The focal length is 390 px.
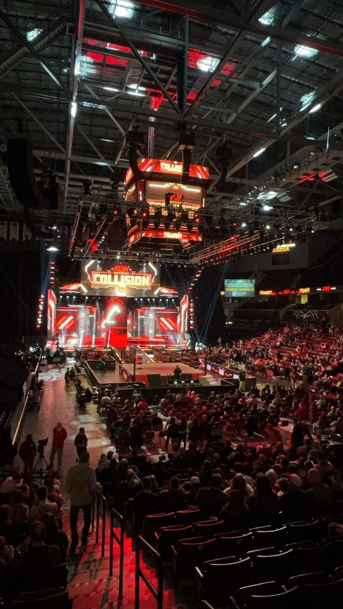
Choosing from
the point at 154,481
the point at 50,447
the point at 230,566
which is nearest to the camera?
the point at 230,566

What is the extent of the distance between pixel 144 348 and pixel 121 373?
28.6ft

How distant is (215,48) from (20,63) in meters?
4.10

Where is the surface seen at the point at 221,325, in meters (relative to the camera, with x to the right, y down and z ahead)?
(4.26, 1.76, 32.97)

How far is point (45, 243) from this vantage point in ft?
78.1

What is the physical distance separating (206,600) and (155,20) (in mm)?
8377

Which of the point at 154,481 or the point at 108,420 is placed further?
the point at 108,420

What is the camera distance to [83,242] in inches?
803

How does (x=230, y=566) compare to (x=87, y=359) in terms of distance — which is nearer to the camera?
(x=230, y=566)

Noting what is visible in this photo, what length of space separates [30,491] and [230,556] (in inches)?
128

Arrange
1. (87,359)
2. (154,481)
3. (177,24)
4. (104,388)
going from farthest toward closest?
(87,359) → (104,388) → (177,24) → (154,481)

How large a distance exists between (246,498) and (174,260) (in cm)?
2474

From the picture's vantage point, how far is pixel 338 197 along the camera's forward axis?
13125mm

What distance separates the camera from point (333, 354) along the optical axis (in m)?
20.2

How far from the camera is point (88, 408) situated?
1469 cm

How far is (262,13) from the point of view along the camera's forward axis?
14.9ft

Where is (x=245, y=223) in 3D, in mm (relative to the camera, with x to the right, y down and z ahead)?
(2883, -3191, 15078)

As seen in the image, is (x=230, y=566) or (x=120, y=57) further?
(x=120, y=57)

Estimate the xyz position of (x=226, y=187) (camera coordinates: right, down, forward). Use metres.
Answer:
(2.07, -4.43, 14.52)

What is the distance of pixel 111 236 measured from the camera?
24.0 metres

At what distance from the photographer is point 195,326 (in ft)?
105

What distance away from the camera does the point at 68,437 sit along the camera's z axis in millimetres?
11125

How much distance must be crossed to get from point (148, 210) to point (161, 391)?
7.15 meters
